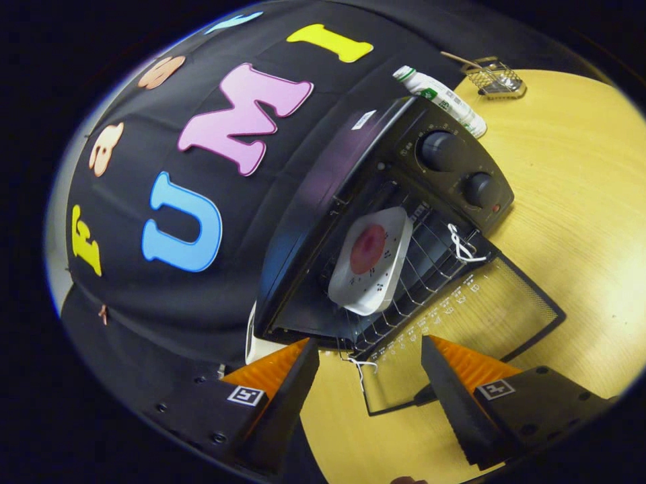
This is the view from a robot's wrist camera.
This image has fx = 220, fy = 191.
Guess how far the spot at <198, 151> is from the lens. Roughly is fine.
50 cm
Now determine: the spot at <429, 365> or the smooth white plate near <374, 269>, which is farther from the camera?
The smooth white plate near <374, 269>
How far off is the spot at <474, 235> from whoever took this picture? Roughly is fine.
18 cm
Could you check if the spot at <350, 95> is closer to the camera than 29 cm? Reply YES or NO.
NO
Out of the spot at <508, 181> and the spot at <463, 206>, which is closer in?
The spot at <463, 206>
